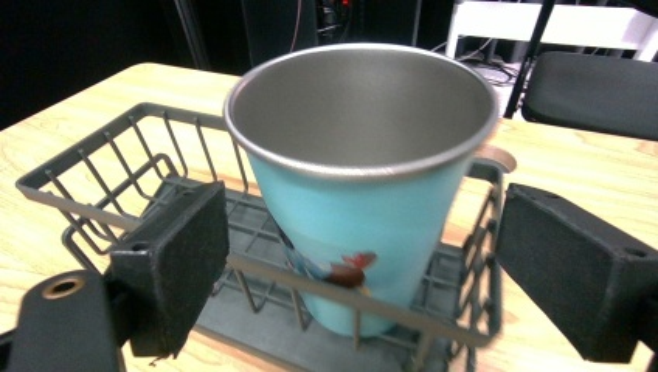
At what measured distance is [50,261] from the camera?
0.262 metres

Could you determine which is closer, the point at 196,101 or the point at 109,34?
the point at 196,101

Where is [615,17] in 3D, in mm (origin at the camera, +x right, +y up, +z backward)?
(1111, 651, -1300)

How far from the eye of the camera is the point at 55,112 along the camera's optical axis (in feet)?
1.465

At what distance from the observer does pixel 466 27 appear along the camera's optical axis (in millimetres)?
1575

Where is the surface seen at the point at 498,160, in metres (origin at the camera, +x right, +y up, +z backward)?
(0.165, 0.024, -0.326)

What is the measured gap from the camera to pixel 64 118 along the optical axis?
434mm

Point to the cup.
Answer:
[360, 186]

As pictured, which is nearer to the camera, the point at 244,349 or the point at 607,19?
the point at 244,349

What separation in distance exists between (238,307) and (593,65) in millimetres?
994

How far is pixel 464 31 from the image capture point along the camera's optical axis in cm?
158.8

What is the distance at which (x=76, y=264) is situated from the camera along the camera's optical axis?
0.850 ft

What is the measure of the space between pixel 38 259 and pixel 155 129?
188 millimetres

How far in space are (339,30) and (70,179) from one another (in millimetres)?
1648

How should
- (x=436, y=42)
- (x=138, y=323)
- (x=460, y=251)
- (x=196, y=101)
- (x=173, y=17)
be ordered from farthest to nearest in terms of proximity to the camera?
(x=436, y=42) → (x=173, y=17) → (x=196, y=101) → (x=460, y=251) → (x=138, y=323)

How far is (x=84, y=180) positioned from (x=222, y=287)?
0.737 feet

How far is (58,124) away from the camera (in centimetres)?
42.3

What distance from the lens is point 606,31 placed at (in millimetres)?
1338
